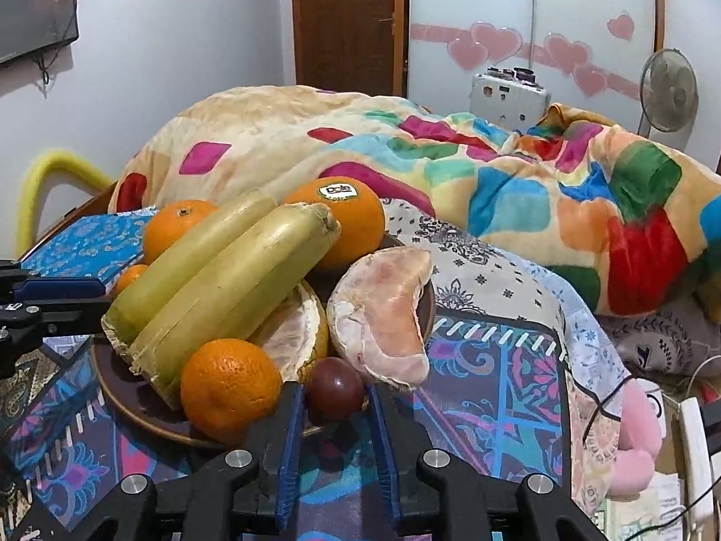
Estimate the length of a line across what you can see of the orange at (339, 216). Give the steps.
Physical size ≈ 5.2 cm
Edge pixels: (320, 178), (360, 258)
Size in pixels = √((360 - 320)² + (258 - 178)²) = 89 px
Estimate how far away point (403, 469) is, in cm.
7.3
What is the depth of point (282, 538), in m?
0.107
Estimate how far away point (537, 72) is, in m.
1.254
